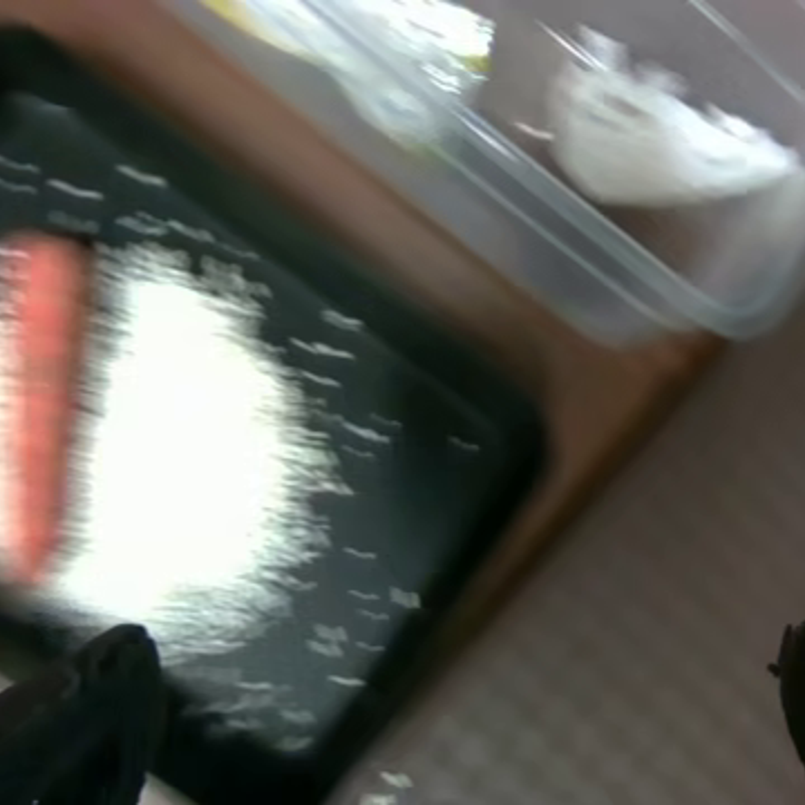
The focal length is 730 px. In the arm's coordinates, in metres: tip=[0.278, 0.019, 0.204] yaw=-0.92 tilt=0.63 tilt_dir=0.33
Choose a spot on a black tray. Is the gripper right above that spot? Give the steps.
Black tray: pixel (10, 119)
Spot straight below the gripper: (347, 555)
Offset right in the picture: about -0.141 m
Offset up in the picture: about 0.173 m
Picture right, in the arm's axes = (cos(yaw), sin(yaw)) = (cos(-0.92), sin(-0.92)) = (0.606, -0.796)
Picture up, in the arm's axes = (-sin(yaw), cos(yaw)) = (0.796, 0.606)
Move = offset right * picture right + offset up * picture up = -0.141 * (0.606, -0.796) + 0.173 * (0.796, 0.606) = (0.052, 0.217) m
New position = tip + move = (0.278, 0.019) + (0.052, 0.217) = (0.330, 0.236) m
Distance to move = sqrt(0.052^2 + 0.217^2) = 0.223 m
Lined up (within 0.02 m)? 0.223 >= 0.02, so no
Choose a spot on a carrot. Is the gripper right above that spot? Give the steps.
Carrot: pixel (45, 258)
Spot straight below the gripper: (347, 555)
Offset right in the picture: about -0.115 m
Offset up in the picture: about 0.109 m
Picture right, in the arm's axes = (cos(yaw), sin(yaw)) = (cos(-0.92), sin(-0.92)) = (0.606, -0.796)
Picture up, in the arm's axes = (-sin(yaw), cos(yaw)) = (0.796, 0.606)
Move = offset right * picture right + offset up * picture up = -0.115 * (0.606, -0.796) + 0.109 * (0.796, 0.606) = (0.017, 0.158) m
New position = tip + move = (0.278, 0.019) + (0.017, 0.158) = (0.295, 0.177) m
Distance to move = sqrt(0.017^2 + 0.158^2) = 0.159 m
Lined up (within 0.02 m)? 0.159 >= 0.02, so no
